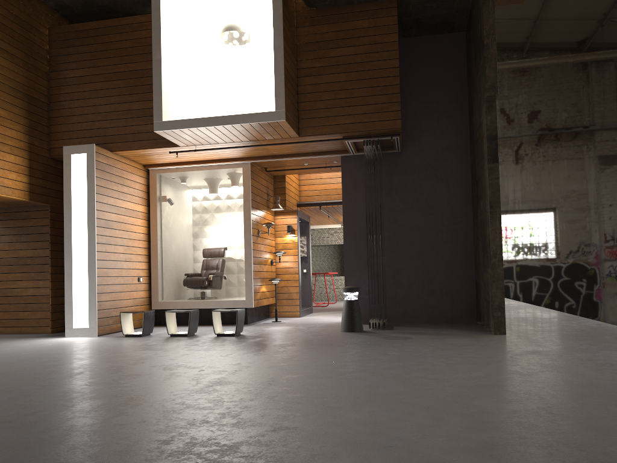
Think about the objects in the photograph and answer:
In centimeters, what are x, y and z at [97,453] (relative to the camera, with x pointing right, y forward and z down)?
(-104, 264, 97)

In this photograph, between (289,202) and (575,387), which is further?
(289,202)

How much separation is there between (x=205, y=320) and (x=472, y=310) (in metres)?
4.89

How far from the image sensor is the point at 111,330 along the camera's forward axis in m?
8.86

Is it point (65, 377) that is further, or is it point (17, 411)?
point (65, 377)

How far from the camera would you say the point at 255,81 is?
9.42 metres

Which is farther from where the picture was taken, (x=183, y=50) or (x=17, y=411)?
(x=183, y=50)

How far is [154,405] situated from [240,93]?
7020 millimetres

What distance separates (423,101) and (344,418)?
7.54m

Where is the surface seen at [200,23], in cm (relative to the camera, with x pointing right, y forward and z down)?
(-192, 945, -415)

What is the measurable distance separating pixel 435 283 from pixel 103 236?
566cm

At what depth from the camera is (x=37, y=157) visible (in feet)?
29.4

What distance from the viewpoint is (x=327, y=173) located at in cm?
1278

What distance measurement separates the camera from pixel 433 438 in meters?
2.73

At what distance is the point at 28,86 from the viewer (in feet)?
28.9

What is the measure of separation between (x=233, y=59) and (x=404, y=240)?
4.42 m

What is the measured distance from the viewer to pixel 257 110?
939 cm

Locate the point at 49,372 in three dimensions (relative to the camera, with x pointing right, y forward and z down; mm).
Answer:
(-2495, 5146, 1099)

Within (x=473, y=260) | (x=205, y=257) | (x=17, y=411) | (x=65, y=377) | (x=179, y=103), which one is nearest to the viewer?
(x=17, y=411)

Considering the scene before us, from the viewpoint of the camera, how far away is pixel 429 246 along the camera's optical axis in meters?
9.35

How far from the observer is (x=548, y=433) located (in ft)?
9.04

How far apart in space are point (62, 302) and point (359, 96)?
20.5ft

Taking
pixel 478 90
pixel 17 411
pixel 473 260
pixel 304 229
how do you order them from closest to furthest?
pixel 17 411 < pixel 478 90 < pixel 473 260 < pixel 304 229
